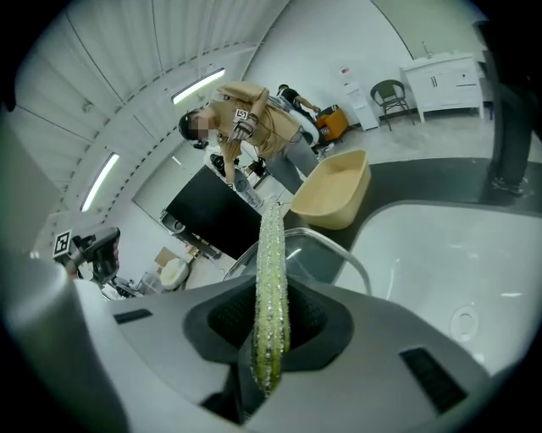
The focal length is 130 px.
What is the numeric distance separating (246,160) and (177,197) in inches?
152.66

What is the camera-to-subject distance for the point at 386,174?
0.596 feet

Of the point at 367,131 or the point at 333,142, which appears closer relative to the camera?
the point at 367,131

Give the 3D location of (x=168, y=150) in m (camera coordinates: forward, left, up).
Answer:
(2.850, 2.966, 1.797)

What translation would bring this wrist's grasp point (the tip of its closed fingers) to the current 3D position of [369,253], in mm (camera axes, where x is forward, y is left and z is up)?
(35, -140, -1)

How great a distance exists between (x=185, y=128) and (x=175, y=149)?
11.223ft

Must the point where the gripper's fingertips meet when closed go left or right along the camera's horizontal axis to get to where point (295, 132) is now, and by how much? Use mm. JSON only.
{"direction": "right", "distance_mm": 179}

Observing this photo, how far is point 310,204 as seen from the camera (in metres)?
0.27

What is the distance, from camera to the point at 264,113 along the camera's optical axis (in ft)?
2.35

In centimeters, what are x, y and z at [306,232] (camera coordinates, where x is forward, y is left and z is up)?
(21.8, -6.2, -3.5)

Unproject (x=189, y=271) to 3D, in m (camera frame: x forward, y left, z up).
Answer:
(3.111, 2.359, -1.673)

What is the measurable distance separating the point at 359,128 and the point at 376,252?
10.152ft

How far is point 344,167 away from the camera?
0.26 m

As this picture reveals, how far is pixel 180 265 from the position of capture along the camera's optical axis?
2954 mm

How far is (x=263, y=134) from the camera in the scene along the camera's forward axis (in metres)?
0.80

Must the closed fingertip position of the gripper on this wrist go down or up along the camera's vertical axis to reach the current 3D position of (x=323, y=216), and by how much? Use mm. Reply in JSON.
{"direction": "up", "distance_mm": 49}

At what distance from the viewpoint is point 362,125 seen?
177.9cm

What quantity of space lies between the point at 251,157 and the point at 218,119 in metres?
3.61

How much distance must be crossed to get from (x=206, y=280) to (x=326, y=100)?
4414 millimetres

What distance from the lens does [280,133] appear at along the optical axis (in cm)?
78.6

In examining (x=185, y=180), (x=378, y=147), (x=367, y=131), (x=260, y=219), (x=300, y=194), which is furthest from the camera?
(x=185, y=180)

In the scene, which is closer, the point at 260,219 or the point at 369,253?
the point at 369,253

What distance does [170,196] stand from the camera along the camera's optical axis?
3.23 metres

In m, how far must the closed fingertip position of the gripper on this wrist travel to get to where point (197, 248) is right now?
2.47

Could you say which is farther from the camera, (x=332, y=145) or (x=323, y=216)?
(x=332, y=145)

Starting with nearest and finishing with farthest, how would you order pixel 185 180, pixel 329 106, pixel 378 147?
pixel 378 147
pixel 329 106
pixel 185 180

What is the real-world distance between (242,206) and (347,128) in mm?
3020
